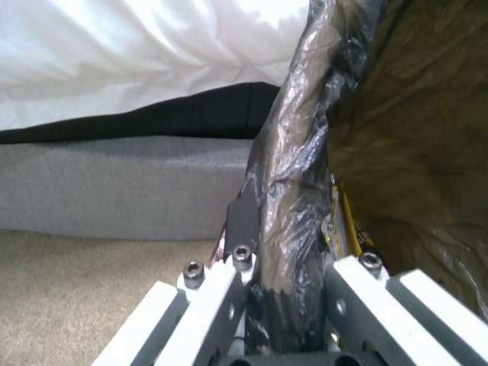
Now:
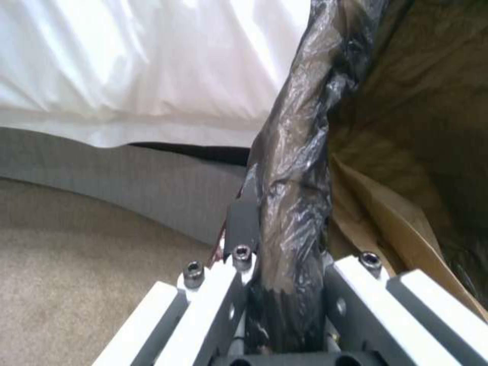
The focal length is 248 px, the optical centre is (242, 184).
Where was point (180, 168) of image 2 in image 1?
[23, 161]
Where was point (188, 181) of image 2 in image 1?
[40, 174]
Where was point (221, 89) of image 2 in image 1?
out of view
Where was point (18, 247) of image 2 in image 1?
out of view
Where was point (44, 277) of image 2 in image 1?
out of view
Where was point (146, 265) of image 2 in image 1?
[12, 288]
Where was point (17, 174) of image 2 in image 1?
out of view
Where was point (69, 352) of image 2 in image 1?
out of view
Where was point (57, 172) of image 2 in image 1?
out of view
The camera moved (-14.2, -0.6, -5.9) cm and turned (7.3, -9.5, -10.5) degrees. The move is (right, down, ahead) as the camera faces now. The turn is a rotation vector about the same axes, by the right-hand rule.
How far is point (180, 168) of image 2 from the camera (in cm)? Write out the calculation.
Same point in image 1: (23, 161)
Lens distortion: small, but non-square pixels can throw off triangulation
Estimated depth ~ 49.1 cm
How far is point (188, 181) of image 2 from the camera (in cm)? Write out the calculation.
Same point in image 1: (40, 174)
Lens distortion: small
With the camera's turn undone = (40, 174) rotated by (-7.3, 9.5, 10.5) degrees = (103, 176)
Disparity in x = 103 - 188 = -85 px
Pixels from centre = 103 - 242 = -139 px
Depth = (focal length * move right - pixels from centre * move ahead) / disparity = (248 * (-14.2) - (-139) * (-5.9)) / (-85) = (-3521.6 - 820.1) / (-85) = -4341.7 / (-85) = 51.1 cm
